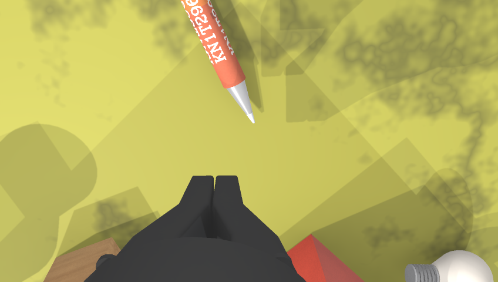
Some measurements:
Query: Gripper needs to go left or right to reach the bulb?
Result: right
Query: How far are you from the point at (337,63)? Measure from the fingertips. Give it in millimetres. Leave out the unit.
Result: 77
Query: Test item: indicate whether the point at (119,99) is located left or right of the gripper.
Result: left
Query: How far away is the pen from the hand's fingertips? Give it in millimetres. Leave out the unit.
Result: 57
Query: Distance and direction, both horizontal and vertical, from the gripper's aim to the point at (478,277)? Give it in millimetres.
Result: 119 to the right; 57 down
Query: Along the approach axis, how far is the bulb ahead of the jaws? Give it in millimetres. Leave out the unit.
Result: 35
Query: Does the TCP fall short of the point at (119,99) after 20 mm along its heading?
Result: Yes.
